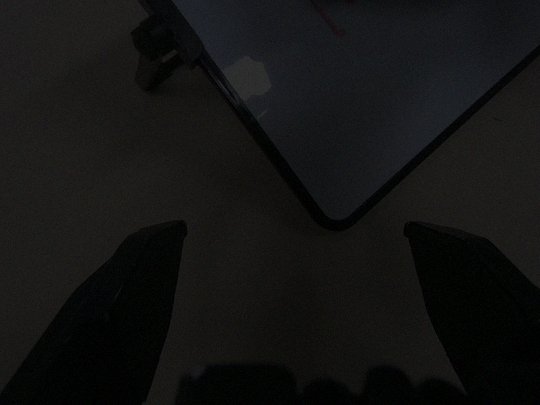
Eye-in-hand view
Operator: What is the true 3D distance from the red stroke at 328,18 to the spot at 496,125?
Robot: around 93 mm
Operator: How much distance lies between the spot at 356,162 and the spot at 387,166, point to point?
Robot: around 14 mm
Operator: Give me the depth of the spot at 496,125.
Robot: around 154 mm
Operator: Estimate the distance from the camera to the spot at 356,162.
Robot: around 135 mm
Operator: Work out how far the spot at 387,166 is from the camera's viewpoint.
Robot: around 138 mm
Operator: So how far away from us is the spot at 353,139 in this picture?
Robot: around 135 mm
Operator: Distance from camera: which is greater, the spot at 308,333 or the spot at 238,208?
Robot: the spot at 238,208
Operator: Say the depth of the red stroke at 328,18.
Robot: around 136 mm
